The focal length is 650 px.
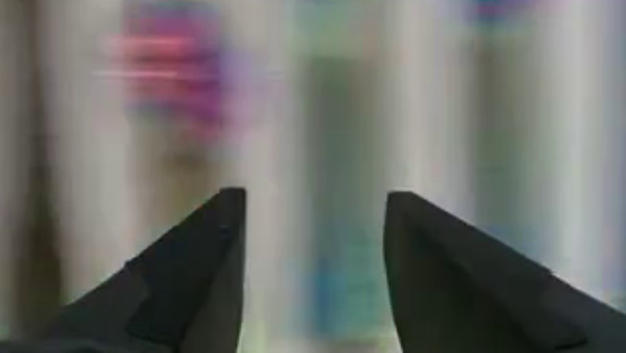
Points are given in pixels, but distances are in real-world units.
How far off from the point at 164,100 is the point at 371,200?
9.1cm

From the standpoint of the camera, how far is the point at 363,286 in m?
0.263

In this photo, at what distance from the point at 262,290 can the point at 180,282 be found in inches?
7.36

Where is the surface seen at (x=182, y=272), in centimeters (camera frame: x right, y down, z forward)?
(-1.5, 1.1, 7.5)

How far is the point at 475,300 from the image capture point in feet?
0.243

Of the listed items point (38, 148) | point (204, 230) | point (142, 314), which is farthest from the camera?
point (38, 148)

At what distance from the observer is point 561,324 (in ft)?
0.220

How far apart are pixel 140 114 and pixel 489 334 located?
19.9 cm

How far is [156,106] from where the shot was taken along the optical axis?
0.246 m

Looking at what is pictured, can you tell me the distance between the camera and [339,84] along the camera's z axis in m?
0.254

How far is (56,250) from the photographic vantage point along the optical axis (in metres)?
0.247

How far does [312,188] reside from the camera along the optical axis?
257mm

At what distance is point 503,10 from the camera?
10.23 inches

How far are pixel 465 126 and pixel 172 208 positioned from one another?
12.0cm

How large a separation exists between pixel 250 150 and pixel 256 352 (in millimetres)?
78

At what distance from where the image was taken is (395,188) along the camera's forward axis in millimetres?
262

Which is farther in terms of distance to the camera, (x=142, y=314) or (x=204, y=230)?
(x=204, y=230)

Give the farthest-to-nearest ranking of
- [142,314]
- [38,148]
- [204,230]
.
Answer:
1. [38,148]
2. [204,230]
3. [142,314]

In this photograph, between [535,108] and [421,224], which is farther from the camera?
[535,108]

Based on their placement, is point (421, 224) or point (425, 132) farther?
point (425, 132)

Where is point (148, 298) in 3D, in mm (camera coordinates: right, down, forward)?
(-17, 13, 68)

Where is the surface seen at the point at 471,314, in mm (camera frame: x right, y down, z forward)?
(17, 15, 76)

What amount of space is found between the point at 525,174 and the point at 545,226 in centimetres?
2.3
